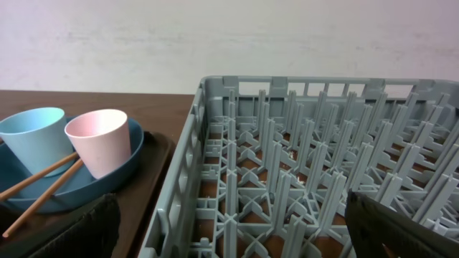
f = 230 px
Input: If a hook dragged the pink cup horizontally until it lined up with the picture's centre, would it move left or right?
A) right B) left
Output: A
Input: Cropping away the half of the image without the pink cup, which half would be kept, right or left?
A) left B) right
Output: A
